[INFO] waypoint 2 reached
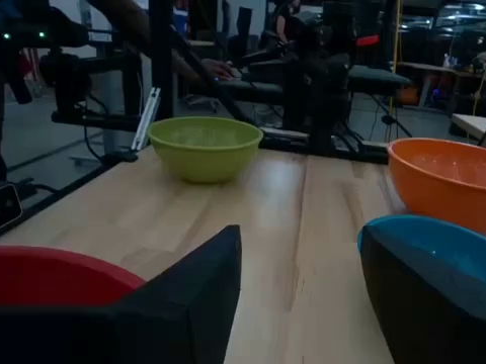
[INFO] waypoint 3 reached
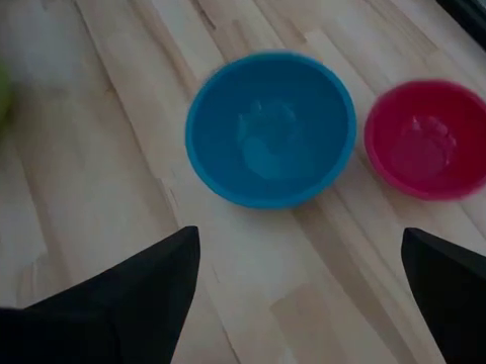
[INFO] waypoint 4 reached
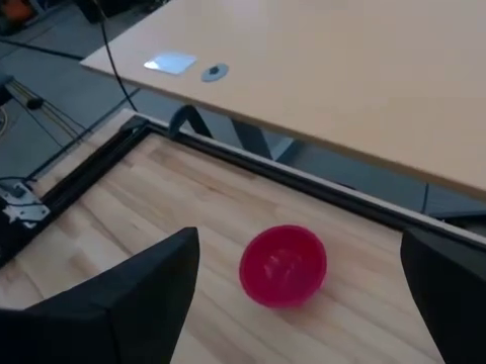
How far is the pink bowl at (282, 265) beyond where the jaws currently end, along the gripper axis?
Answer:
about 0.300 m
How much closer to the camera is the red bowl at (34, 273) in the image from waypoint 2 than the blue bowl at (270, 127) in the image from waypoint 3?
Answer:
0.154 m
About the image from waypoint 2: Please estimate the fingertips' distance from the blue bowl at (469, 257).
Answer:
about 0.300 m
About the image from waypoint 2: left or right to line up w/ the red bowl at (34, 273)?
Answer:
left
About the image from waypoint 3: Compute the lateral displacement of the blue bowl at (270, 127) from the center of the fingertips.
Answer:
0.010 m left
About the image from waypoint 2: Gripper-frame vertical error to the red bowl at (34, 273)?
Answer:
0.066 m down
